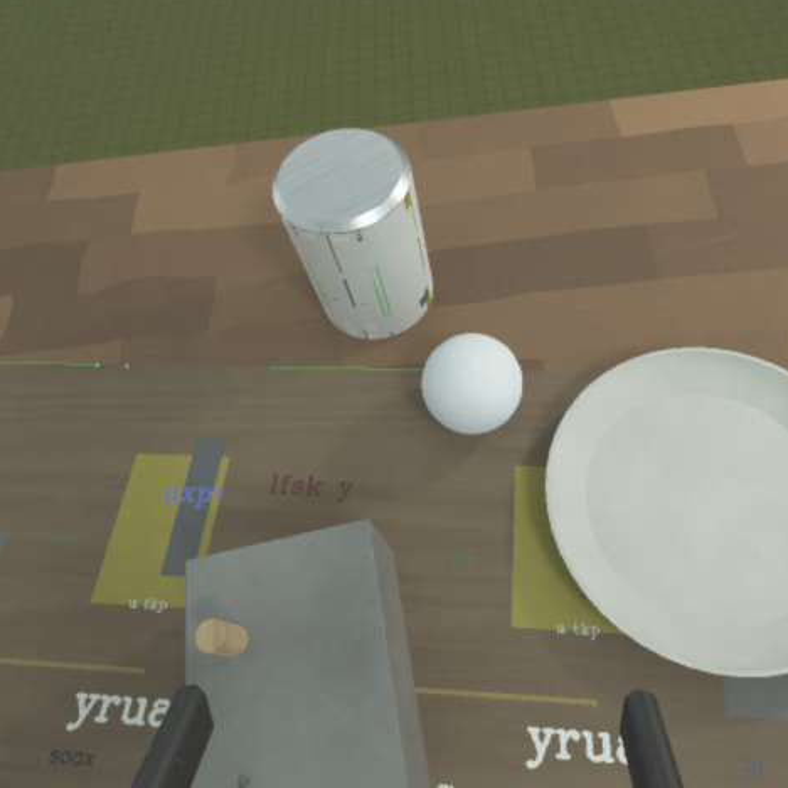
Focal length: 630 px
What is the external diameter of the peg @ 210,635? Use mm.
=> 12
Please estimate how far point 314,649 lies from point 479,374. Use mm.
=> 151
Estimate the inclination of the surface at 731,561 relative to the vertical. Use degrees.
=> 90
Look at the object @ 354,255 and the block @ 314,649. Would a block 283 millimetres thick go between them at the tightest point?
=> no
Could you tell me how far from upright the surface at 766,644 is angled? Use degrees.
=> 58
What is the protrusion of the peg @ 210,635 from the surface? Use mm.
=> 23
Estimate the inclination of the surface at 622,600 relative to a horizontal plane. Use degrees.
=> 32
